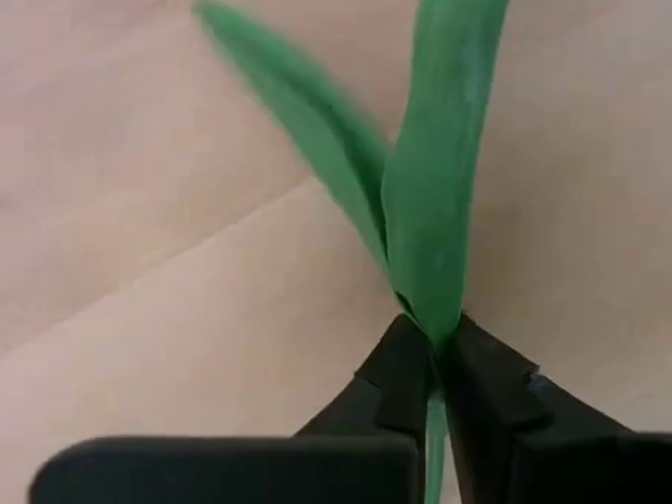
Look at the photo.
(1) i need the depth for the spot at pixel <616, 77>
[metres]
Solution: 0.088 m
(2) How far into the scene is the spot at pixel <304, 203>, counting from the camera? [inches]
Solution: 4.2 in
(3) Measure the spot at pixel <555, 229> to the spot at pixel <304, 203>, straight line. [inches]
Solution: 2.1 in
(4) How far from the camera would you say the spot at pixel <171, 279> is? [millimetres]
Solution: 116 mm
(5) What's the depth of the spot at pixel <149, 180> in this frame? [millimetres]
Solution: 112 mm
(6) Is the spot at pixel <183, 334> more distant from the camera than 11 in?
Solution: no
